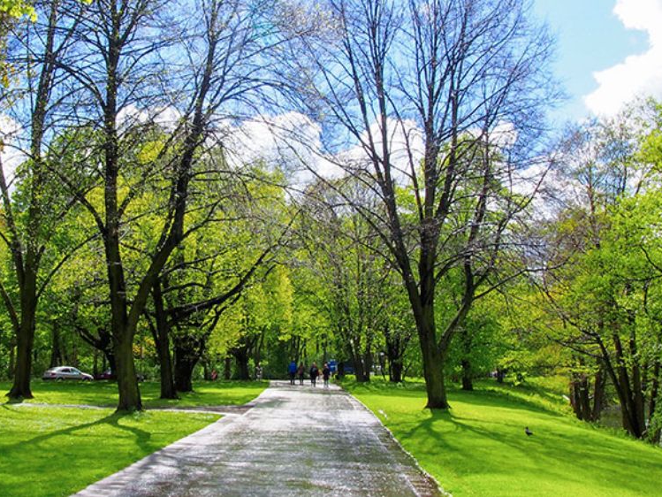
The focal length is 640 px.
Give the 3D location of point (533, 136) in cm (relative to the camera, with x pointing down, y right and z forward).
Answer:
(-345, 621, 2007)

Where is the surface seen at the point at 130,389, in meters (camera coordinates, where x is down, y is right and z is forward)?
(3.76, -5.35, 16.70)

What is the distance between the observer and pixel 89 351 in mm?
54880

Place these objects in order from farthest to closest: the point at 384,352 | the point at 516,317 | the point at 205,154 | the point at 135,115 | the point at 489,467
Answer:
the point at 384,352 → the point at 516,317 → the point at 205,154 → the point at 135,115 → the point at 489,467

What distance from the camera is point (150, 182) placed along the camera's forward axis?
13.9 m

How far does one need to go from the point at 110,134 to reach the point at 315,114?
458 cm

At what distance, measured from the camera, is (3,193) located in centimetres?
1911

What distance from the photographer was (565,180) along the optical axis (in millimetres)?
21039

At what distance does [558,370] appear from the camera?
30.5 m

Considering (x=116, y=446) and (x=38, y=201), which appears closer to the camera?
(x=116, y=446)

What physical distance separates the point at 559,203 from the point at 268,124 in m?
9.56

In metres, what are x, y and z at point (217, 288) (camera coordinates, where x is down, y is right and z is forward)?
(1.91, -5.38, 30.02)

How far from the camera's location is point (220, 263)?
90.5ft

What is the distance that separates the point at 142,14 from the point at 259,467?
1028cm

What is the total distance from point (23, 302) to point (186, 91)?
11.2 m

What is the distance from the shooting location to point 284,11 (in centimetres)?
1441

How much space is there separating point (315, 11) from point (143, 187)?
5.79 meters

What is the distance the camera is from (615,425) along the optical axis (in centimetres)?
3517

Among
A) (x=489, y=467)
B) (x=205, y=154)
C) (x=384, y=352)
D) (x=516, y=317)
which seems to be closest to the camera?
(x=489, y=467)

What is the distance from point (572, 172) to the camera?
868 inches

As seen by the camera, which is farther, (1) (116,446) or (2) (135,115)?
(2) (135,115)

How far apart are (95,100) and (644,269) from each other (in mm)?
17408

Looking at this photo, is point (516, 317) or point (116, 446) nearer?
point (116, 446)
